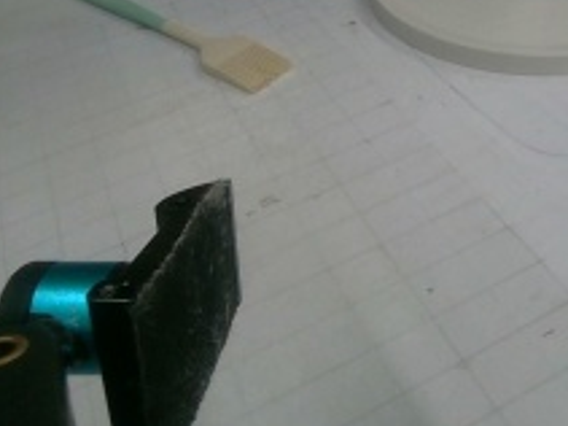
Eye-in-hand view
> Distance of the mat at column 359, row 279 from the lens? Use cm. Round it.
23 cm.
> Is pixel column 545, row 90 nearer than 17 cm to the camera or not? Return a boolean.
False
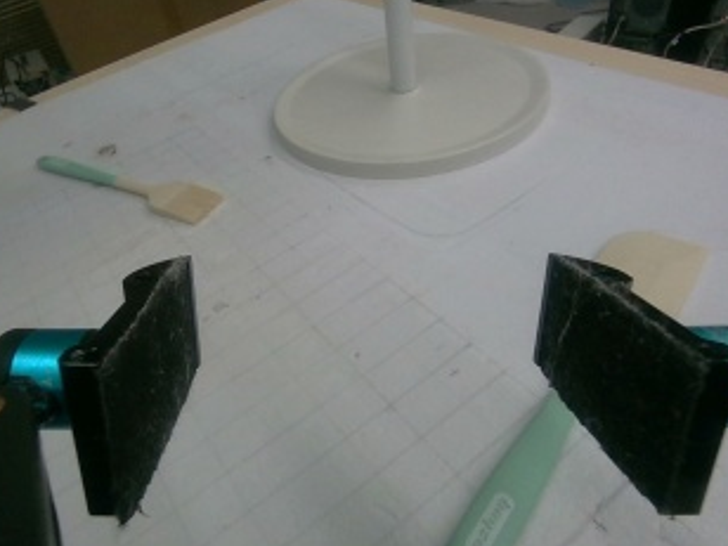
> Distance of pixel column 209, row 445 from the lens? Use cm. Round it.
22 cm.
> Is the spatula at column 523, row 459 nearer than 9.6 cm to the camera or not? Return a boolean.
False
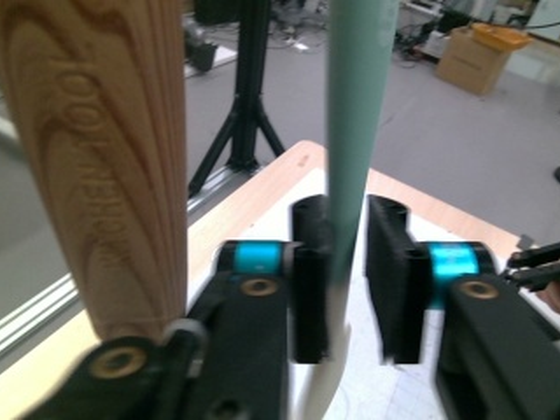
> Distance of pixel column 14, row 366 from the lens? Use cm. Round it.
39 cm.
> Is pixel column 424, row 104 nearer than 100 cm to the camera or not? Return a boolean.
False
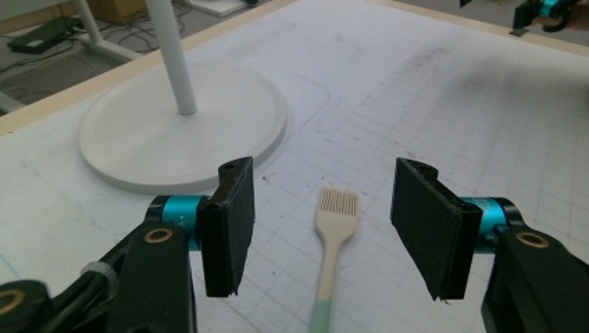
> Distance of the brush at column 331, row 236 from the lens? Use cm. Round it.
22 cm.
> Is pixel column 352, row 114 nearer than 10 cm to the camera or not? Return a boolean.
False
